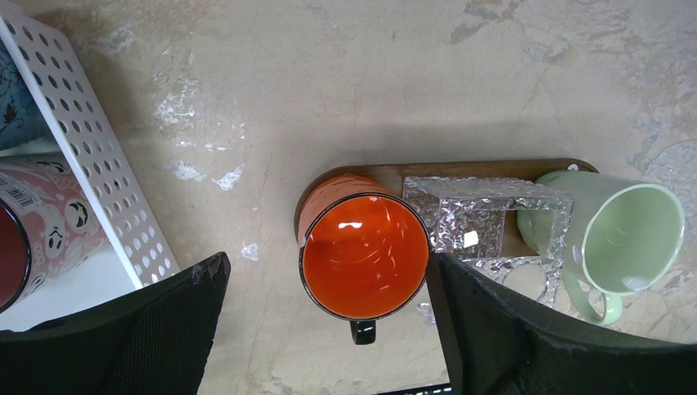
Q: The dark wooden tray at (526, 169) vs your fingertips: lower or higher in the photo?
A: Higher
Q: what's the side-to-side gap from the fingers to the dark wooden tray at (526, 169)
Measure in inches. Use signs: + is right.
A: +6.7
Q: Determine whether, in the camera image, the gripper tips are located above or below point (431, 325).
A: Above
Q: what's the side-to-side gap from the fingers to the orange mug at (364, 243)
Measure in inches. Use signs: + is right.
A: +0.7
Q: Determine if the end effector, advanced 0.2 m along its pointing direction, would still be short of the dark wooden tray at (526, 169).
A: No
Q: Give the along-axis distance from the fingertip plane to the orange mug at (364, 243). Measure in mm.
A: 99
